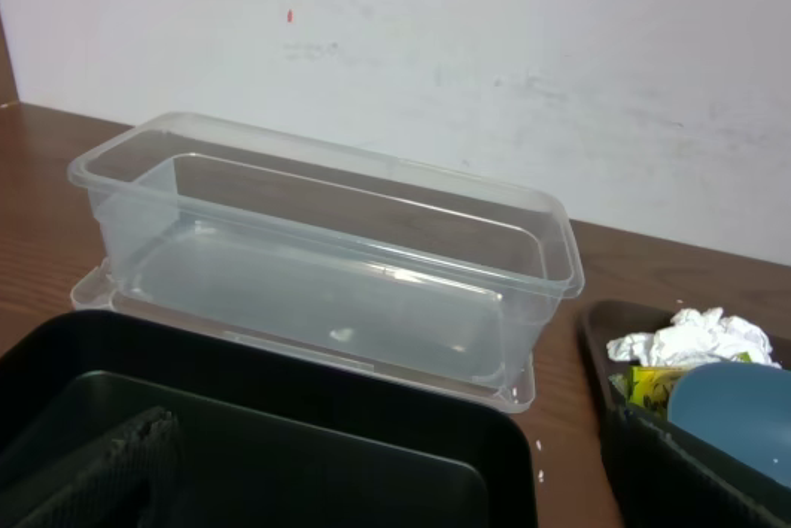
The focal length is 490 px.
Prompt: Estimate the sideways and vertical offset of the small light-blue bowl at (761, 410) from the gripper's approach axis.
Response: Right: 251 millimetres, down: 160 millimetres.

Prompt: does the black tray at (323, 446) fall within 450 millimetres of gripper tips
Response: Yes.

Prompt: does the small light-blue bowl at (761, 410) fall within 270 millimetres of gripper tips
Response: No.

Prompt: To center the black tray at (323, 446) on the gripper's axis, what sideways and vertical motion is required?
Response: Left: 37 millimetres, down: 145 millimetres.

